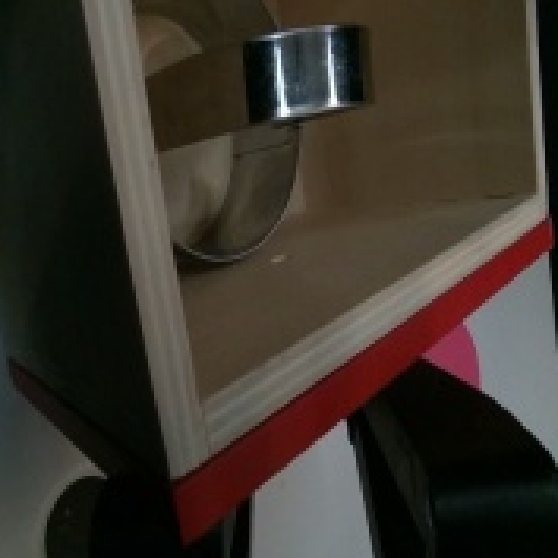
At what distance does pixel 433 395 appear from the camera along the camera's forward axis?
9.7cm

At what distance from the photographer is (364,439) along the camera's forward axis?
11.9 cm

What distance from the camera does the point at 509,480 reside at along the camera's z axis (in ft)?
0.239

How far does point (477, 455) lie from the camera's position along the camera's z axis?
3.04 inches

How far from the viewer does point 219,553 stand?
7.1 centimetres

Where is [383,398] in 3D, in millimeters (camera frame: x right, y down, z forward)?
(22, 19, 102)

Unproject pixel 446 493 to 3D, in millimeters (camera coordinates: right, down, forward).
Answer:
(25, 24, 72)

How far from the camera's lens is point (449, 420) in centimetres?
8.8

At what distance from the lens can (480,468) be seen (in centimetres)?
7.5

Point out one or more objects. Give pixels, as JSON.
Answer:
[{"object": "open drawer", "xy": [351, 260]}]

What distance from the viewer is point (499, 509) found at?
71 millimetres
